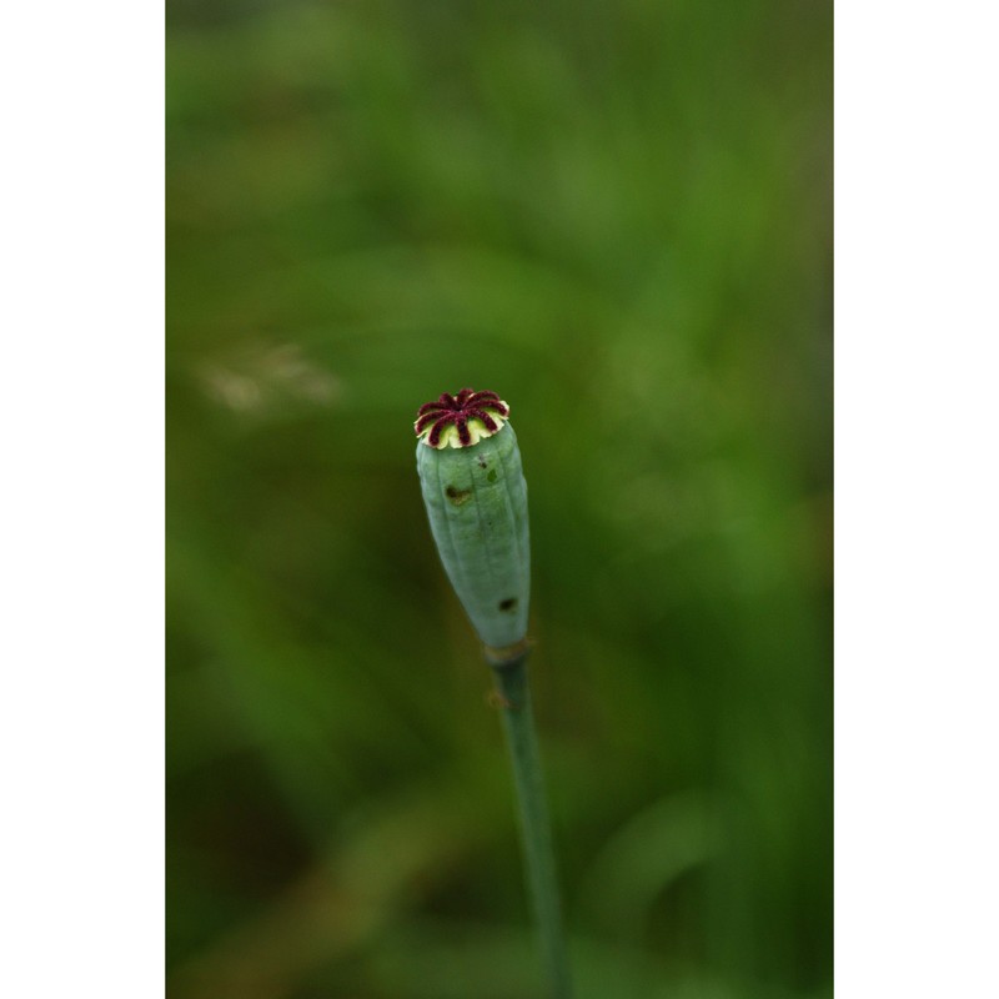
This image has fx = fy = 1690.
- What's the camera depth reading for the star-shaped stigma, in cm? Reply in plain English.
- The camera's distance to the star-shaped stigma comes out to 13.0 cm.
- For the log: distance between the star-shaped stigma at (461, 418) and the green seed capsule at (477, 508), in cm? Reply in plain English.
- The straight-line distance between the star-shaped stigma at (461, 418) and the green seed capsule at (477, 508) is 0.8 cm.
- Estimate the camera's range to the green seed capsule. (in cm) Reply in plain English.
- The photo places the green seed capsule at a depth of 13.4 cm.
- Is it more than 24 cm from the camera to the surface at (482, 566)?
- no
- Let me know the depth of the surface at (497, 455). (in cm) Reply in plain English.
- The distance from the camera to the surface at (497, 455) is 13.1 cm.
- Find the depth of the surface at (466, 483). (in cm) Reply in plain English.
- From the viewpoint of this photo, the surface at (466, 483) is 13.2 cm away.
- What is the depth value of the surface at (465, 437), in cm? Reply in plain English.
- The z-distance from the camera to the surface at (465, 437) is 13.0 cm.
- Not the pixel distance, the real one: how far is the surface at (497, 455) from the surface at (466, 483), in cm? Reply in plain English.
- The segment joining the surface at (497, 455) and the surface at (466, 483) has a length of 0.3 cm.
